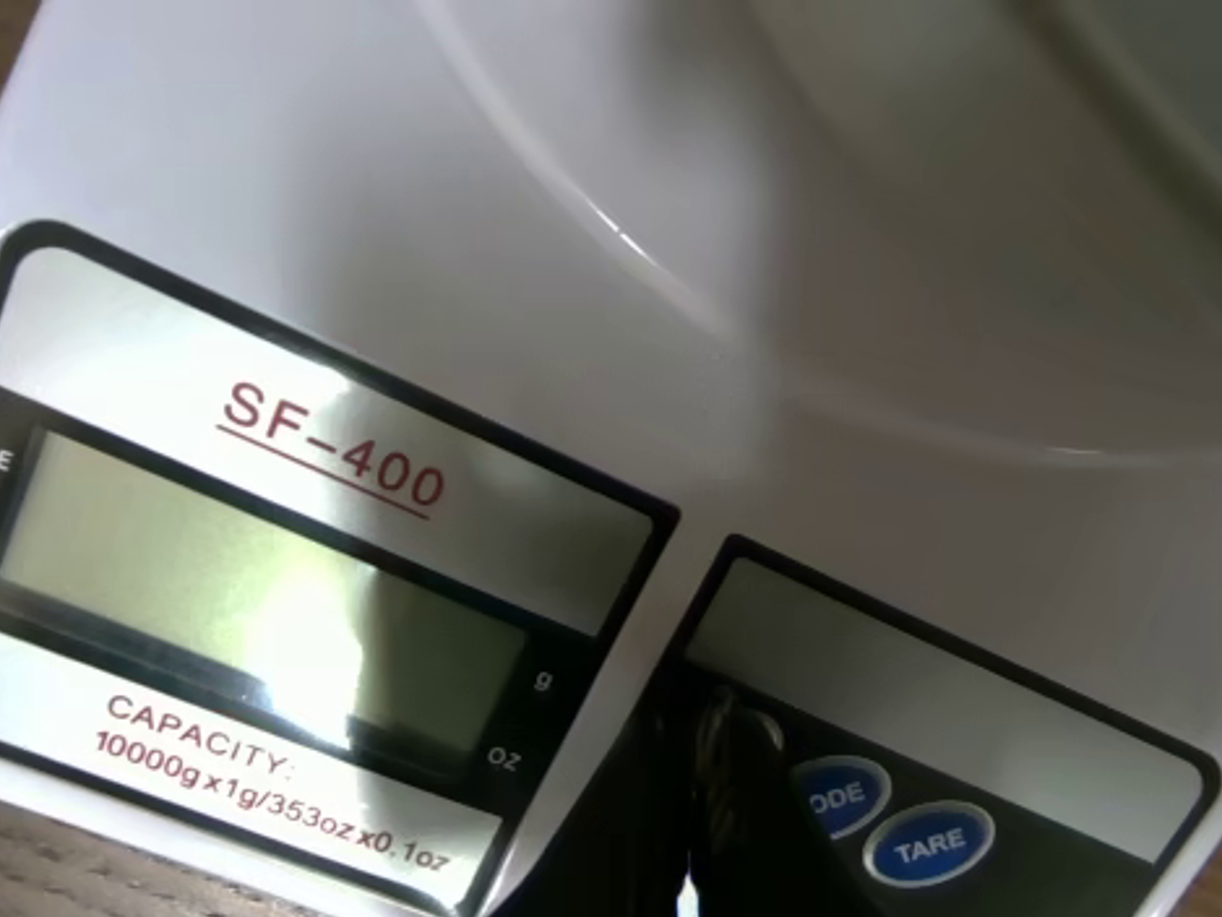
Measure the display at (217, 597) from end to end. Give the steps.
Actual size ≈ 5.1 cm
Edge pixels: (13, 511), (491, 712)
Apparent size = √((491 − 13)² + (712 − 511)²) = 519 px
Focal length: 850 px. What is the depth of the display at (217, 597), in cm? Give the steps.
Distance from the camera = focal length × actual size / apparent size = 850 × 5.1 / 519 = 8.4 cm
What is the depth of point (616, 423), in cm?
8.6
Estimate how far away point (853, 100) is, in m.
0.082
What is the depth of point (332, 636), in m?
0.088
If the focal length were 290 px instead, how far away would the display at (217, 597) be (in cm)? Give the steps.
Distance from the camera = focal length × actual size / apparent size = 290 × 5.1 / 519 = 2.8 cm
